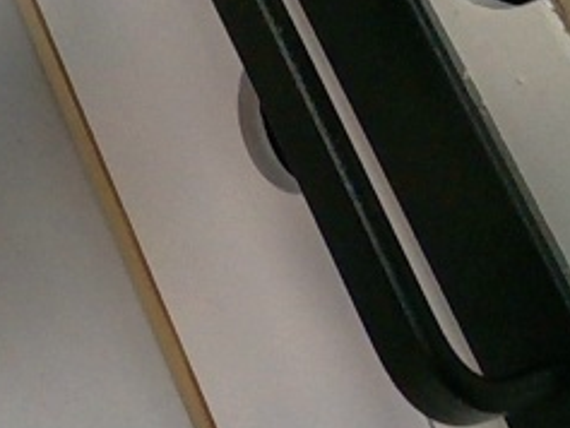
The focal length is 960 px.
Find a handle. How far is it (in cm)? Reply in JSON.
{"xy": [549, 376], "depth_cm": 17.9}
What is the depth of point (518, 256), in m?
0.185
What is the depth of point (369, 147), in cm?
19.9
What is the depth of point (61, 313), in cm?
32.9
